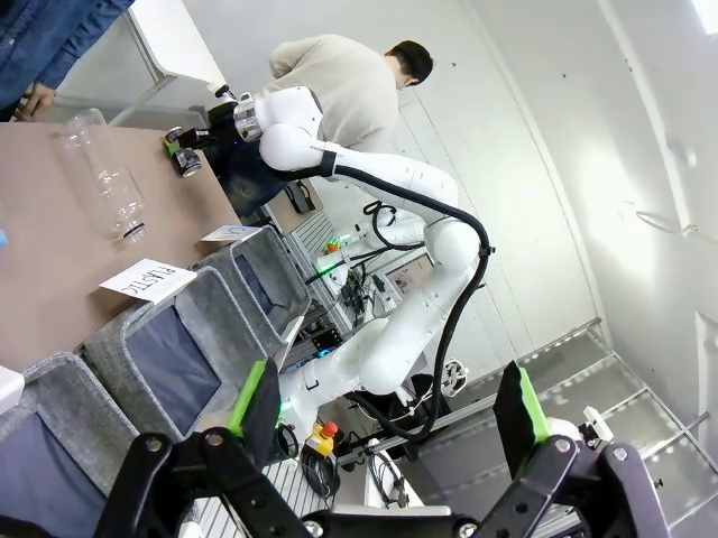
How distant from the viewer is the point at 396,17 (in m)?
3.051

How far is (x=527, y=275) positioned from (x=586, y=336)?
995 mm

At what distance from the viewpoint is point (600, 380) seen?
126.44 inches

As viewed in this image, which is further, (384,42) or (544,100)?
(384,42)

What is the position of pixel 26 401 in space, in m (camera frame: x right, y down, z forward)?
(-0.349, 0.133, 0.308)

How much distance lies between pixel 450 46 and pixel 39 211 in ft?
11.550

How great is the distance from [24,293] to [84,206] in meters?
0.208

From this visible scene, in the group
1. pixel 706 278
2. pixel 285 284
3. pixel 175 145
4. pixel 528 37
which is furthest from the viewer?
pixel 528 37

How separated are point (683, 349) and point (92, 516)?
3166mm

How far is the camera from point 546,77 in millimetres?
2539

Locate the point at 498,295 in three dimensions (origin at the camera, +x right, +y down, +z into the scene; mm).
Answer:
(1356, 197, 3793)

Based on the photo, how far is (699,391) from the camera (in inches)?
80.64

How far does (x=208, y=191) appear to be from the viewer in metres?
0.976

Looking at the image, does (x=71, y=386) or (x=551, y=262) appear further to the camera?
(x=551, y=262)

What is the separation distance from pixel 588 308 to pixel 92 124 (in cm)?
427.7

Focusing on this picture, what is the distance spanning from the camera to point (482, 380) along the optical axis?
4000mm

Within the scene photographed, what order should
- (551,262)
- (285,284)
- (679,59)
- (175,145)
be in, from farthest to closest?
(551,262), (679,59), (285,284), (175,145)

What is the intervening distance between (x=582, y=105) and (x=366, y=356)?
94.97 inches

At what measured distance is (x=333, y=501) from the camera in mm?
1058

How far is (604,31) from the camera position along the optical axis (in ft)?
5.335

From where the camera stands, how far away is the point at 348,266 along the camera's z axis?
2085 mm

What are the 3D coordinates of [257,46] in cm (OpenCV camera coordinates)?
(-90.0, -202.8, 314.0)
